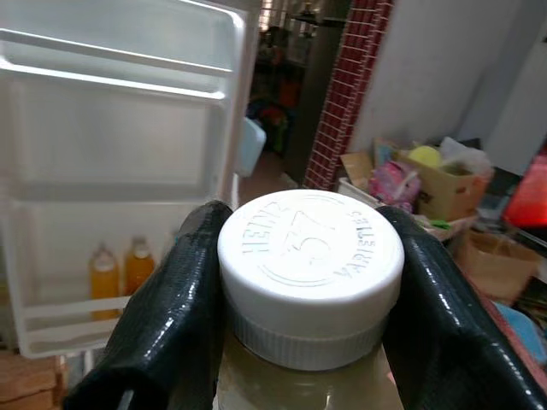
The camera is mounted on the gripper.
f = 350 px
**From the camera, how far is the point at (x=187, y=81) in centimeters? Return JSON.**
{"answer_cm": 55.8}

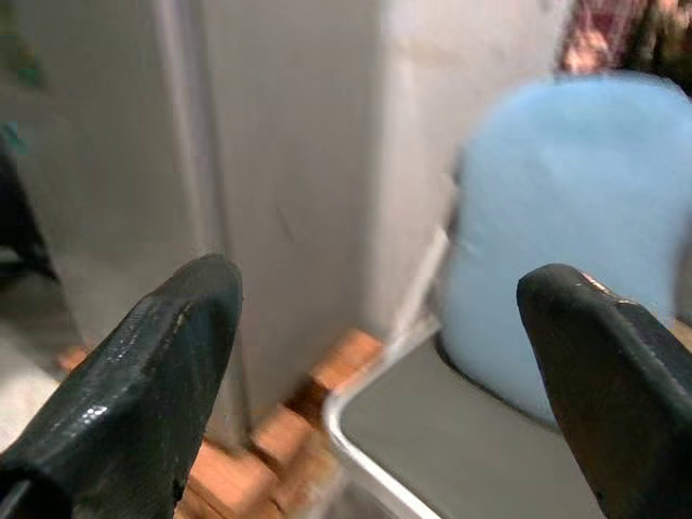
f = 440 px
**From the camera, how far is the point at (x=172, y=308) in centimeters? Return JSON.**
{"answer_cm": 7.1}

